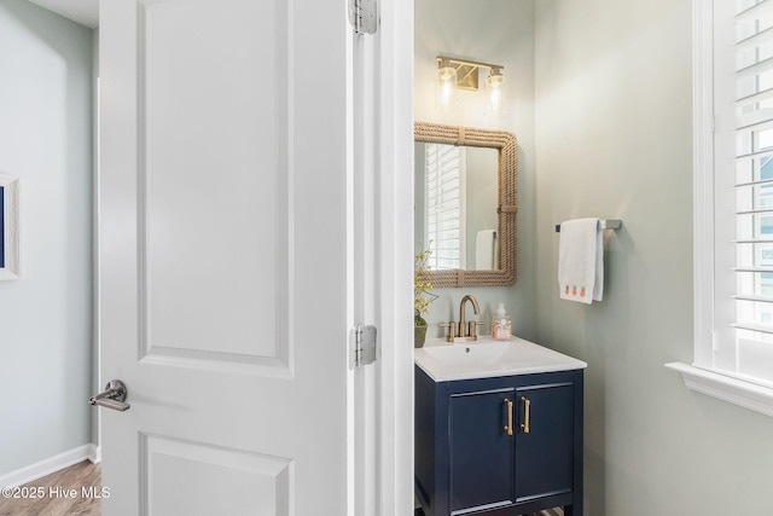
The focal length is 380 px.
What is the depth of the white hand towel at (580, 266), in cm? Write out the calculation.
Endpoints: (582, 218), (582, 303)
True size ≈ 35.5 cm
Apparent size = 303 − 218 = 85 px
Depth = focal length × true size / apparent size = 380 × 35.5 / 85 = 158.7 cm
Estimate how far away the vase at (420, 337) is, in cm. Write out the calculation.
Endpoints: (420, 324), (420, 348)
True size ≈ 10.6 cm
Apparent size = 348 − 324 = 24 px
Depth = focal length × true size / apparent size = 380 × 10.6 / 24 = 167.8 cm
